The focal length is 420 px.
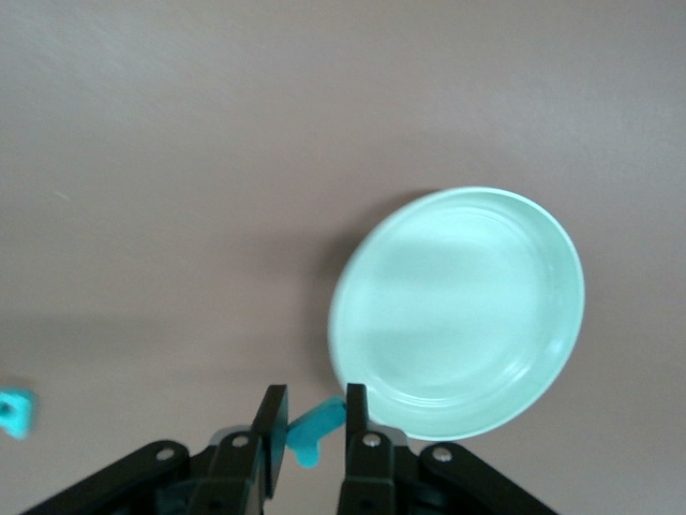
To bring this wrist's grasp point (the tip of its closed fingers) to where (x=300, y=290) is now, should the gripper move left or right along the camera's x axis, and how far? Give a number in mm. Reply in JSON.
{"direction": "left", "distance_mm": 22}

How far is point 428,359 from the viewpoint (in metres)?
0.327

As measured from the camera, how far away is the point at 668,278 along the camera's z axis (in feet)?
1.184

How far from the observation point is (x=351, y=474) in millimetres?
101

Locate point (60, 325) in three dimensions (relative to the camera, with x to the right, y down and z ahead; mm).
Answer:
(-193, 45, 278)

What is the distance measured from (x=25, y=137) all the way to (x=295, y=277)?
0.187 meters

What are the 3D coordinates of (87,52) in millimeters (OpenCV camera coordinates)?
(-154, -124, 245)

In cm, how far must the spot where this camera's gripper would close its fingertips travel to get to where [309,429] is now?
1.6

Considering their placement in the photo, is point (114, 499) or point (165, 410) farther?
point (165, 410)

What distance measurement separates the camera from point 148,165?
0.871ft

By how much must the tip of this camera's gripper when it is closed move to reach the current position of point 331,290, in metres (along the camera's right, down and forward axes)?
(0.000, -0.037, 0.142)

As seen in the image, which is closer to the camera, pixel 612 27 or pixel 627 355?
pixel 612 27

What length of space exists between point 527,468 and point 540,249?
0.212 meters

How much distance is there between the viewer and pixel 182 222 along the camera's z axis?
0.909 feet

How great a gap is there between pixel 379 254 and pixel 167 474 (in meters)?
0.208

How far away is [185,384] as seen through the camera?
0.304 metres

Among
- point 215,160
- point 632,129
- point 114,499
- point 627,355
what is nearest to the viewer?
point 114,499

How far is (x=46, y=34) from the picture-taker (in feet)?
0.786

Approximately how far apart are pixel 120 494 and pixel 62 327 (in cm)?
23.0

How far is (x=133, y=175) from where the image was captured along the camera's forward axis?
26.5cm

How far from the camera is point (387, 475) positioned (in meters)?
0.101

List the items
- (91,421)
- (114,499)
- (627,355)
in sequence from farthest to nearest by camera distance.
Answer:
(627,355) > (91,421) > (114,499)

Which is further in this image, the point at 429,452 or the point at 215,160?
the point at 215,160

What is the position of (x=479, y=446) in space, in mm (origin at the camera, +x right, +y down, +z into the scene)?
(118, 165, 363)

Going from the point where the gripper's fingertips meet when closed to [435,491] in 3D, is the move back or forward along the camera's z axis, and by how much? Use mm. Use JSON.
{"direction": "back", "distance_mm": 61}

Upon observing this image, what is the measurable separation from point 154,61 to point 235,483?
25.2 cm

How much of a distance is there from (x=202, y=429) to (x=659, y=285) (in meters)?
0.402
